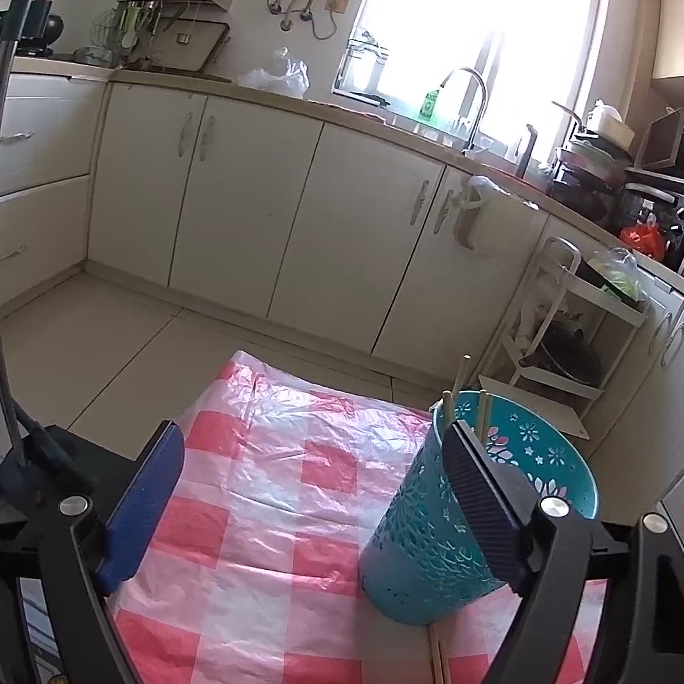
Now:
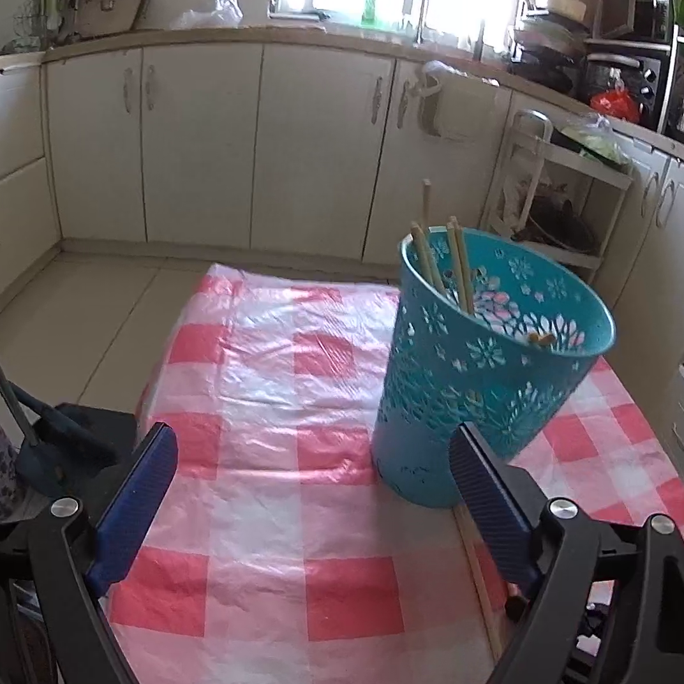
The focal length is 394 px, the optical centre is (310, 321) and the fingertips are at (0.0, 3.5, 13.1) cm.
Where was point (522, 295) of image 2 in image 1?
[525, 455]
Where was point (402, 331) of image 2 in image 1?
[415, 484]
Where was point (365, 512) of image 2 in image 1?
[345, 620]
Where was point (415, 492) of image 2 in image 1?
[393, 610]
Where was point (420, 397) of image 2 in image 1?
[418, 541]
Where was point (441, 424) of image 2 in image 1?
[430, 566]
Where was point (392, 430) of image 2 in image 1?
[384, 557]
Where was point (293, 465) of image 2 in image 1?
[288, 568]
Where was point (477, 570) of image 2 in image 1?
[440, 681]
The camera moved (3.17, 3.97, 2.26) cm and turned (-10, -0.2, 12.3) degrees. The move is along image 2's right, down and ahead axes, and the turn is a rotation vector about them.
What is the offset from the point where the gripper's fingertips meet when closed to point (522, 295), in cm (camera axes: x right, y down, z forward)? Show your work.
Same point in image 1: (525, 455)
Lens distortion: too large to triangulate
Depth ≈ 25.4 cm
Right of the camera ≈ 15.3 cm
Down from the camera ≈ -1.9 cm
From the fingertips = (right, down, depth) - fingertips = (15.3, -1.9, 25.4) - (0.0, 3.5, 13.1) = (15.3, -5.4, 12.3) cm
Would the fingertips close on that exact spot? no
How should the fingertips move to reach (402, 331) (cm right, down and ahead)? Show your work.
Same point in image 1: (415, 484)
Lens distortion: too large to triangulate
Depth ≈ 21.3 cm
Right of the camera = (x - centre x) * depth / focal length = (402 - 310) * 21.3 / 394 = 5.0 cm
Down from the camera = (y - centre y) * depth / focal length = (331 - 321) * 21.3 / 394 = 0.5 cm
From the fingertips = (right, down, depth) - fingertips = (5.0, 0.5, 21.3) - (0.0, 3.5, 13.1) = (5.0, -3.0, 8.2) cm
Would the fingertips close on that exact spot? no
